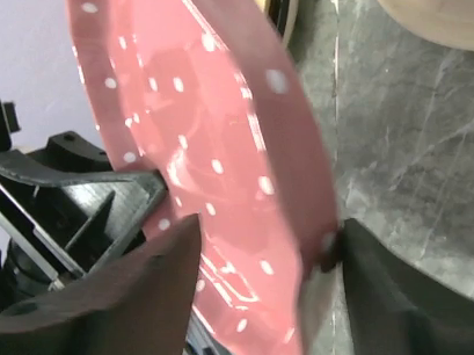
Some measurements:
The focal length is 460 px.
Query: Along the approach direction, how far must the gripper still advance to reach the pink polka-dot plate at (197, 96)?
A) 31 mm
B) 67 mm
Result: B
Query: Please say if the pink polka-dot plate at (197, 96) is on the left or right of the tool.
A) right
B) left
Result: B
